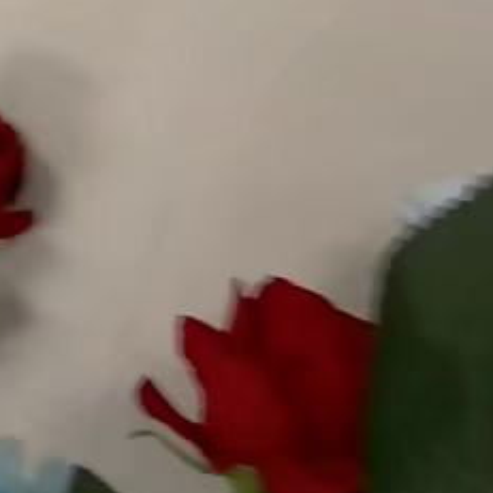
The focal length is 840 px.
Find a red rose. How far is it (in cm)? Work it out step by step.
Position in the image: (291, 389)
Edge pixels: (254, 468), (360, 318)
Span in pixels = √((360 - 254)² + (468 - 318)²) = 184 px
True span ≈ 5.1 cm
Depth = focal length × true span / span in pixels = 840 × 5.1 / 184 = 23.3 cm
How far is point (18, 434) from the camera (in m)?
0.378
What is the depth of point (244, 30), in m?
0.340
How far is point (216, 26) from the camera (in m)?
0.350
